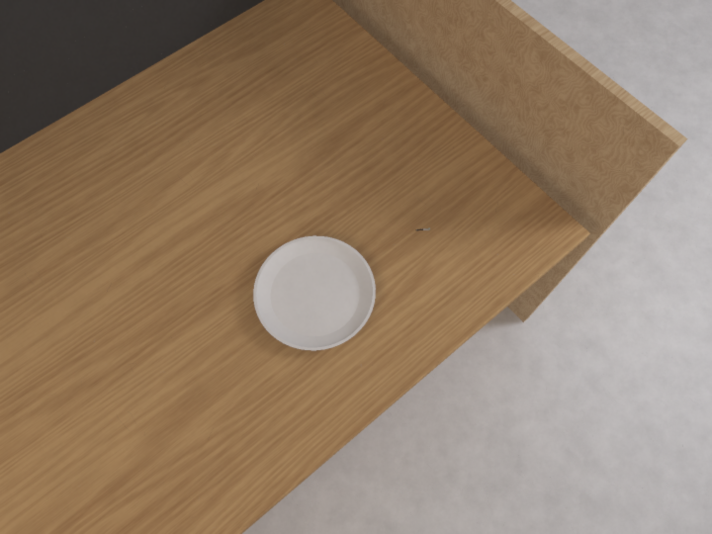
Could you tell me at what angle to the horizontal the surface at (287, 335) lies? 27°.
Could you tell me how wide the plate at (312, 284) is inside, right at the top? 0.199 m.
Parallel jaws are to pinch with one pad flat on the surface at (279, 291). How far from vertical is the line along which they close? 0°.
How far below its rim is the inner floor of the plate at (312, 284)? 0.013 m.
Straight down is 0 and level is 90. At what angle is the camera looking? 23°.
